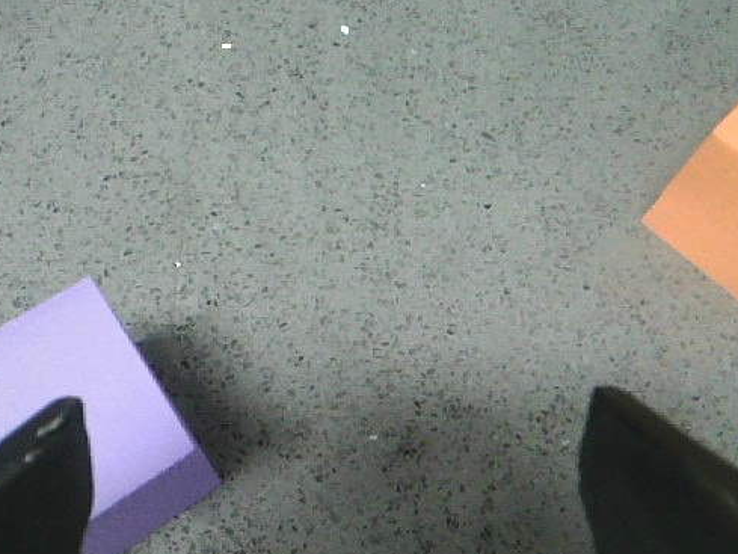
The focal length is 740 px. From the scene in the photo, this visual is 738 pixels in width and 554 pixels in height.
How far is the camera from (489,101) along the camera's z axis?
1.039 feet

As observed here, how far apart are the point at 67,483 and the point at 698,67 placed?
318 mm

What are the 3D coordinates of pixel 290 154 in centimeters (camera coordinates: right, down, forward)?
(-3.2, -5.0, 30.0)

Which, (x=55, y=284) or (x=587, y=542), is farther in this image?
(x=55, y=284)

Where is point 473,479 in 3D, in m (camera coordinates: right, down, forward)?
(0.035, 0.067, 0.254)

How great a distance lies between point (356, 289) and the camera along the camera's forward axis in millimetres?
279

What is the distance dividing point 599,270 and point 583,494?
0.18 meters

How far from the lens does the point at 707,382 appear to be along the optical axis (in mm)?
274

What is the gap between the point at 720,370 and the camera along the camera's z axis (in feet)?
0.91

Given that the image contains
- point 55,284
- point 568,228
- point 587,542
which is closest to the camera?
point 587,542

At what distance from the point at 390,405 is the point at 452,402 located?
2.2cm

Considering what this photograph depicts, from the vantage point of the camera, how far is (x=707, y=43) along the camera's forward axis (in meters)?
0.34

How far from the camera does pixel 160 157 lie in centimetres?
29.5

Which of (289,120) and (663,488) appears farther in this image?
(289,120)

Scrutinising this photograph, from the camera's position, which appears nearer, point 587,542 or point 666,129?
point 587,542

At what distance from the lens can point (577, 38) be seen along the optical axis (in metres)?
0.33

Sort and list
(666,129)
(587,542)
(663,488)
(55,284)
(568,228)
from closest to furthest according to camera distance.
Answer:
(663,488) < (587,542) < (55,284) < (568,228) < (666,129)

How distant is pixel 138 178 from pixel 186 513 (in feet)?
0.42

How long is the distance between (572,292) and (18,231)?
0.691 ft

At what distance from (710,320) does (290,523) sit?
6.64 inches

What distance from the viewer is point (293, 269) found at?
0.918 ft

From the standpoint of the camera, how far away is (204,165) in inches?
11.62

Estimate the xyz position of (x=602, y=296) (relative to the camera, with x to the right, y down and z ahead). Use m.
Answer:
(0.088, 0.007, 0.285)
